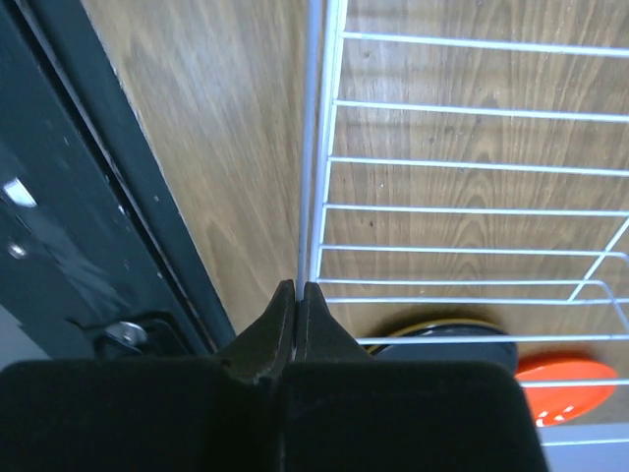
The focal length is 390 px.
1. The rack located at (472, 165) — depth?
It's about 223 millimeters away.
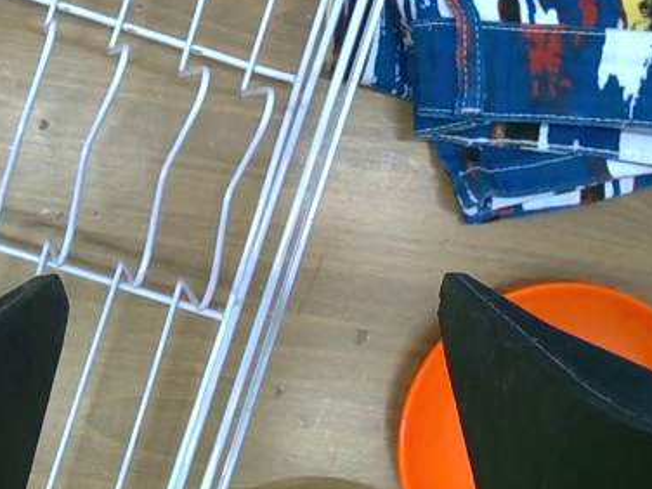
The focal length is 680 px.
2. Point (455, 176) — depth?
It's about 308 millimeters away.
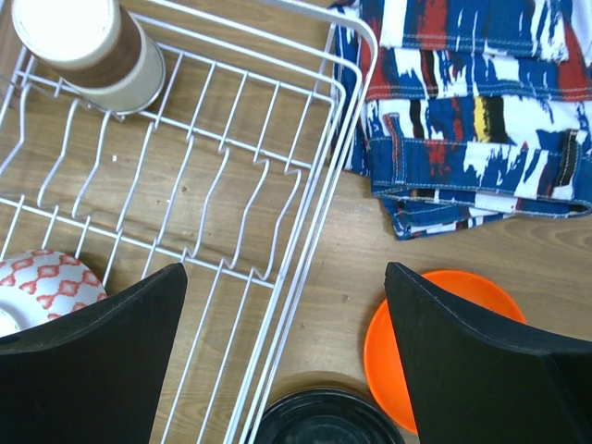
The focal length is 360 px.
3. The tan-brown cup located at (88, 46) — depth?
It's about 223 millimeters away.
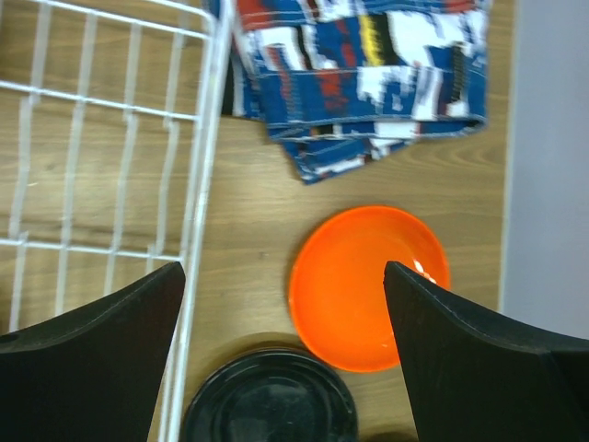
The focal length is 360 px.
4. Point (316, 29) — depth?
It's about 271 millimeters away.
